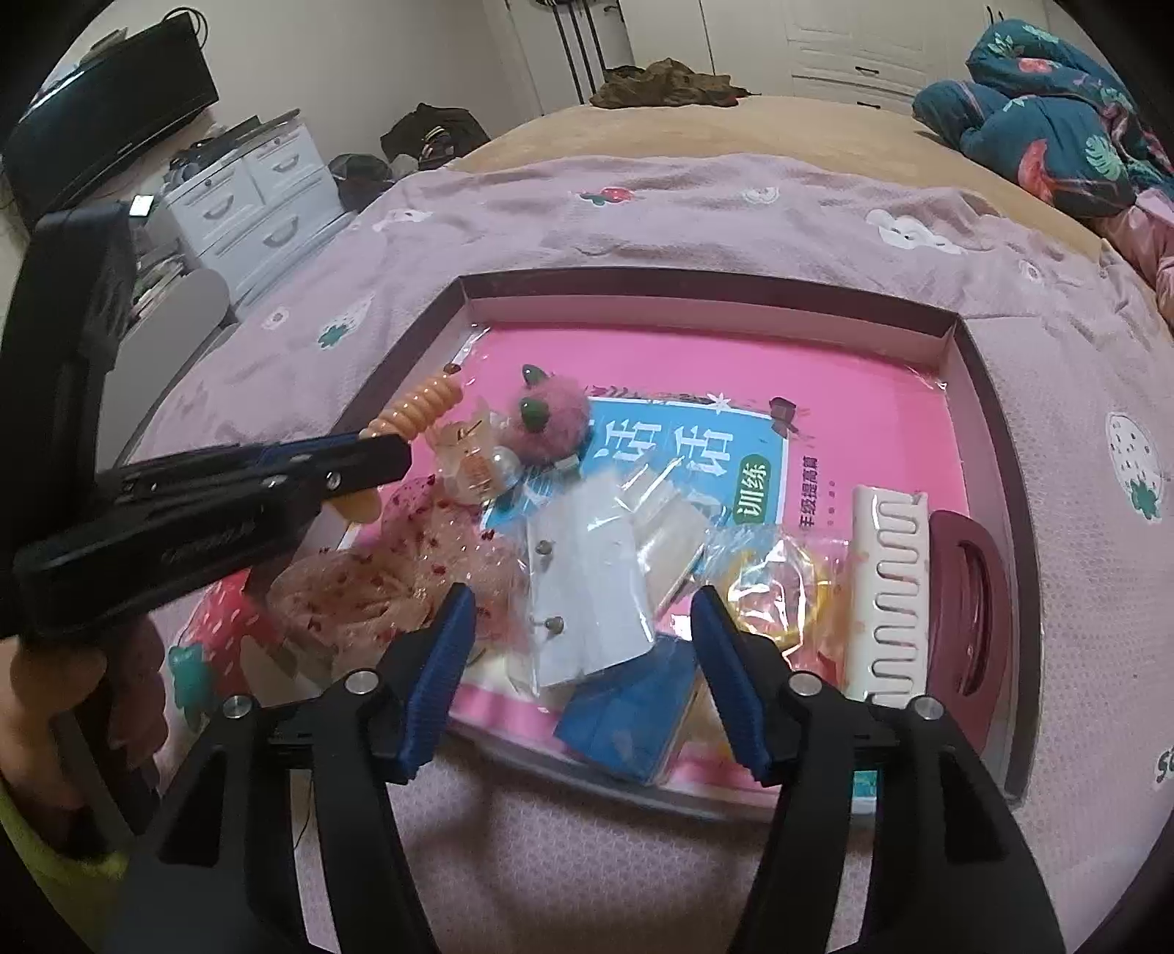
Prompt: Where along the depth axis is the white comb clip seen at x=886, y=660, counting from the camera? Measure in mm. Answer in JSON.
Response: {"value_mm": 96}

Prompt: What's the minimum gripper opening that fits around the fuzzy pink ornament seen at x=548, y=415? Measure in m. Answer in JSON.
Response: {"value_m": 0.033}

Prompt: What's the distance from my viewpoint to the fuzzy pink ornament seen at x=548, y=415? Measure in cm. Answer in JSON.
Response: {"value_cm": 18.1}

